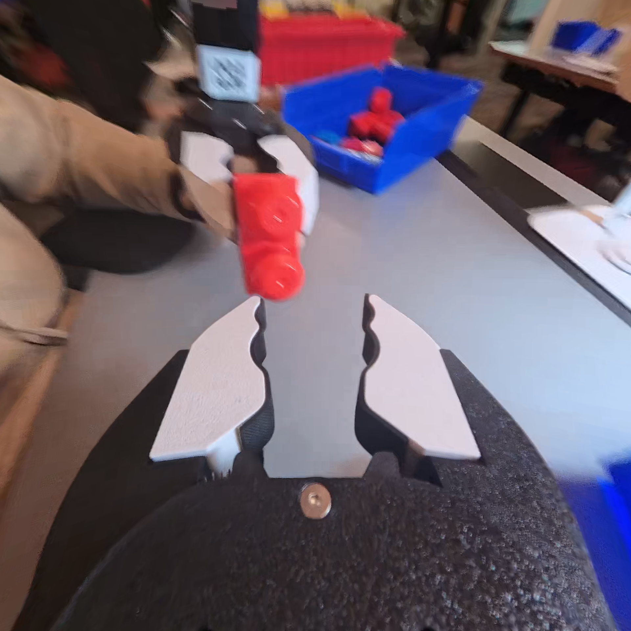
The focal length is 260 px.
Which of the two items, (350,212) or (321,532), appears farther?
(350,212)

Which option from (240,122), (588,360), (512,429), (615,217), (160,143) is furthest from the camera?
(615,217)

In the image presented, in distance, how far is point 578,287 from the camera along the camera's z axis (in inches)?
12.29

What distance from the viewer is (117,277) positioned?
306 mm

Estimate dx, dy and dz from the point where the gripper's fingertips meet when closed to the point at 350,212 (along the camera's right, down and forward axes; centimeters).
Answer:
(5.3, -14.6, 25.2)

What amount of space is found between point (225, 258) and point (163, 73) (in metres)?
0.770

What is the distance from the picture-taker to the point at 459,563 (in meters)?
0.042

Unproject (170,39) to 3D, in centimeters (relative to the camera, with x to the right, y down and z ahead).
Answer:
(-53.2, -101.3, 97.3)

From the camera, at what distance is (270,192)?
0.382 ft

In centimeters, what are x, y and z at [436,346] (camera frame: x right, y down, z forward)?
(4.3, 1.1, 9.4)

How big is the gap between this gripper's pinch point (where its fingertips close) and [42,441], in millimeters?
240

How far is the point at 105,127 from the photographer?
323mm

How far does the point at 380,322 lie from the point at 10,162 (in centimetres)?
42.2

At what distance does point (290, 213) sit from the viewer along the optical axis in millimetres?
121

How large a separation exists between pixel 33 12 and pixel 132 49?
0.791ft

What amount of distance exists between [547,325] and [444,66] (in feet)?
16.820

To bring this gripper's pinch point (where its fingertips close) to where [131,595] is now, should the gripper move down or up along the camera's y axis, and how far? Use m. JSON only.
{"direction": "down", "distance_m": 0.050}

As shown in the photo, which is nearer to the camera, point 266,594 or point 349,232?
point 266,594

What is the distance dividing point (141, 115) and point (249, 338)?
118.2cm

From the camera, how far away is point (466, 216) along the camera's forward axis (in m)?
0.394

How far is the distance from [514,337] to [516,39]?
266.00 inches

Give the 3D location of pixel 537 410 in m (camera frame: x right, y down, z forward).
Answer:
(0.189, 0.081, 0.225)

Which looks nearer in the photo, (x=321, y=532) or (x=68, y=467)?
(x=321, y=532)

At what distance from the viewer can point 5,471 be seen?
0.191 meters

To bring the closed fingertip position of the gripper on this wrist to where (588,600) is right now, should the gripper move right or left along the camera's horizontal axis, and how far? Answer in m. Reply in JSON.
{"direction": "right", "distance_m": 0.043}

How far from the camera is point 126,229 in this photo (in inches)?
12.98

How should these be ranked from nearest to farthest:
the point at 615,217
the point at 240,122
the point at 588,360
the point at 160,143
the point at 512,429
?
1. the point at 512,429
2. the point at 240,122
3. the point at 588,360
4. the point at 160,143
5. the point at 615,217
